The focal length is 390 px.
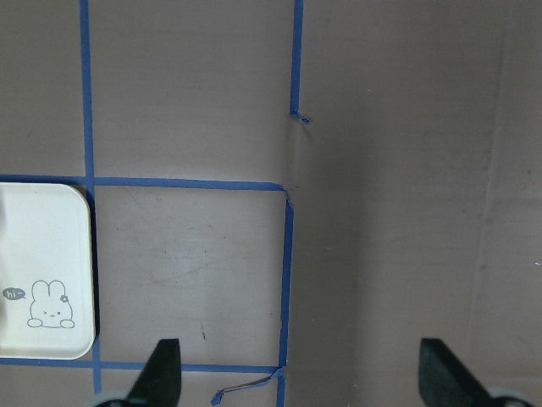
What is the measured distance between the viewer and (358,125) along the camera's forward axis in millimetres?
461

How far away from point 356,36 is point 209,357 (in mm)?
430

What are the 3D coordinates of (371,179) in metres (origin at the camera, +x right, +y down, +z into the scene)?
(0.118, -0.031, 0.471)

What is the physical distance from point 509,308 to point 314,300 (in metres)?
0.249

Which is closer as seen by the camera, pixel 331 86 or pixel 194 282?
pixel 331 86

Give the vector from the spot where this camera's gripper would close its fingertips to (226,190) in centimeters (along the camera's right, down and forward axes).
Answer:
(-6.8, -7.5, 31.2)

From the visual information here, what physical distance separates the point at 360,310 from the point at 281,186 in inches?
7.39

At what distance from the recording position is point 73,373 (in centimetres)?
50.8

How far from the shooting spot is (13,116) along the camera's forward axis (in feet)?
1.496

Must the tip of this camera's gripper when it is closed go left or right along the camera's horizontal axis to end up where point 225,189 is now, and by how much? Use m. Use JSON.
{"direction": "left", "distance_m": 0.069}

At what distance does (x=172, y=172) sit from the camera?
0.468m

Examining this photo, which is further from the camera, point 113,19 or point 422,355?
point 113,19

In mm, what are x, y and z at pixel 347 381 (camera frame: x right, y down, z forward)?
(97, 230, 514)

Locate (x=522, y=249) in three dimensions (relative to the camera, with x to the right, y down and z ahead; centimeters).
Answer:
(30.9, 5.5, 48.7)

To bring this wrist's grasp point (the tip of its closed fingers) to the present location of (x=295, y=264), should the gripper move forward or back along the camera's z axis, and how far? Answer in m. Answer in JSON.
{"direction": "forward", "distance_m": 0.327}

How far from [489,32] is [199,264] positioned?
0.434 m

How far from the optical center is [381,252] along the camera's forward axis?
486 millimetres

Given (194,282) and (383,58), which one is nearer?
(383,58)

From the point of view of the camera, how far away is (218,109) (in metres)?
0.457

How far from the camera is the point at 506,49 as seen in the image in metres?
0.448

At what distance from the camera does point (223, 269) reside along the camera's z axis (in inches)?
19.21

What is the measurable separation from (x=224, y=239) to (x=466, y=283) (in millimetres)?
307

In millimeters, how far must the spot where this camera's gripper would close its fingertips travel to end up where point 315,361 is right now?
380

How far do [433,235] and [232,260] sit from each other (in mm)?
249

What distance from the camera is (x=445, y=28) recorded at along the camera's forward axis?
0.444 m
